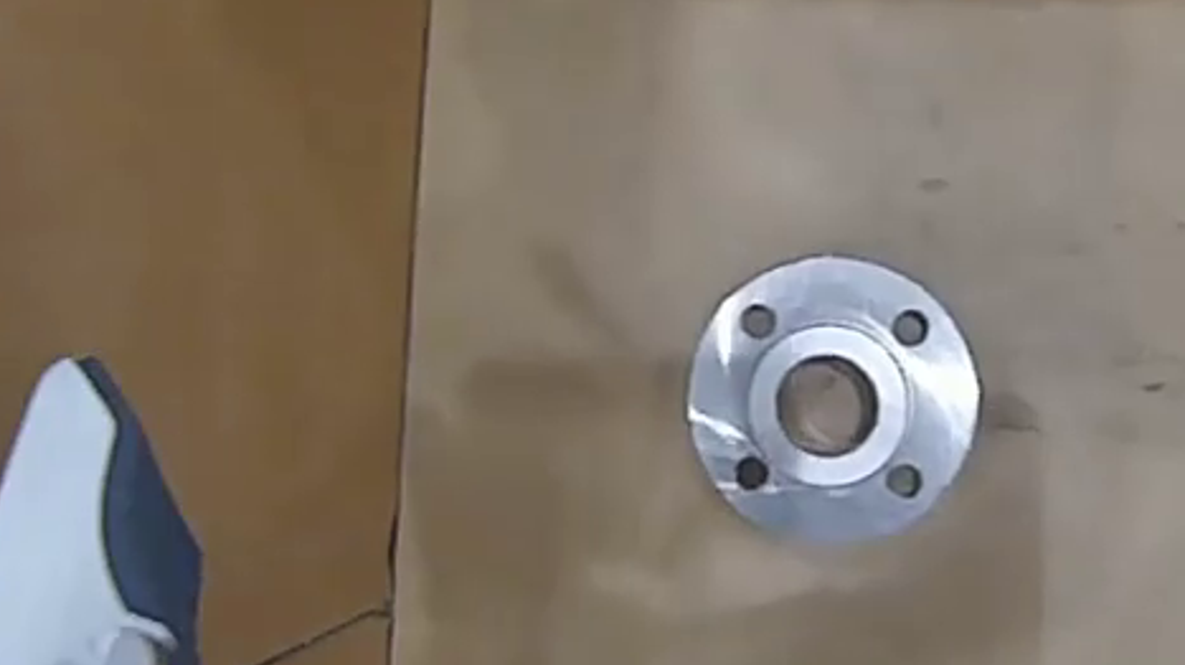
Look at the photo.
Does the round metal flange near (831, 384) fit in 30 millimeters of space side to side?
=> no
